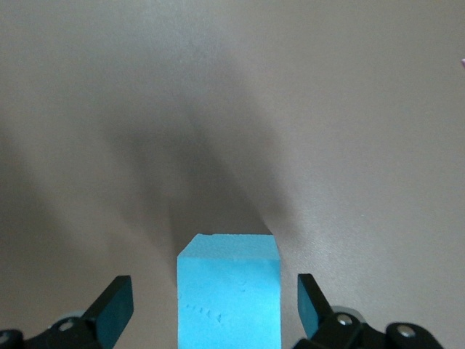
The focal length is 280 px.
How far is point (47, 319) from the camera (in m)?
0.221
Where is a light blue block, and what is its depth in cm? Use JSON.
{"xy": [228, 273], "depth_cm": 14.9}
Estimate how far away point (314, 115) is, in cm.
20.7
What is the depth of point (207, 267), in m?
0.150
